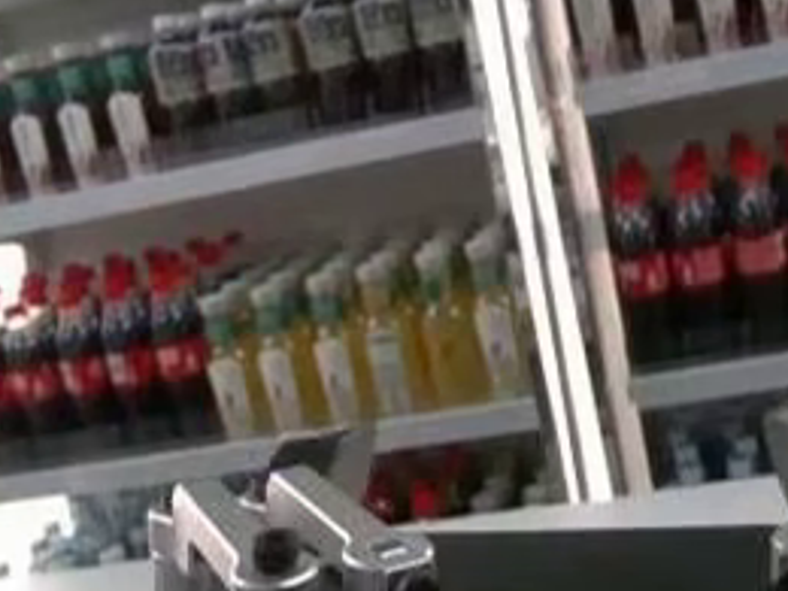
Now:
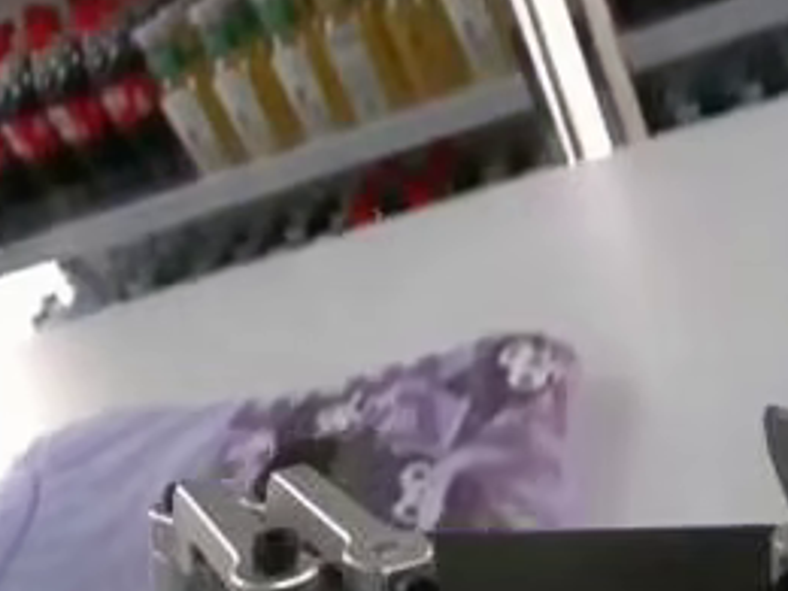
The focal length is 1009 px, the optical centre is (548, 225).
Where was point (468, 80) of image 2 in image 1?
[487, 394]
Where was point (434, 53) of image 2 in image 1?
[461, 364]
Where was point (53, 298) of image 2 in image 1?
[54, 528]
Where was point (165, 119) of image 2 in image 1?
[208, 382]
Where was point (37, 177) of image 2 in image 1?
[80, 413]
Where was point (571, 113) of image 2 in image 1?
[577, 439]
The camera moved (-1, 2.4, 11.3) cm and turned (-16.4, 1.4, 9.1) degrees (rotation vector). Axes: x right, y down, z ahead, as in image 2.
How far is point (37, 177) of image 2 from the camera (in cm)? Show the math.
Same point in image 1: (80, 413)
Lens distortion: small
Without the rotation = (80, 413) rotated by (16.4, -1.4, -9.1) degrees = (73, 196)
Parallax in x = 73 − 37 = 36 px
Pixels from centre = 73 − 548 = -475 px
Depth = (focal length × move right − pixels from centre × move ahead) ÷ parallax = (1009 × (-1) − (-475) × 11.3) ÷ 36 = (-1009 − (-5367.5)) ÷ 36 = 4358.5 ÷ 36 = 121.1 cm
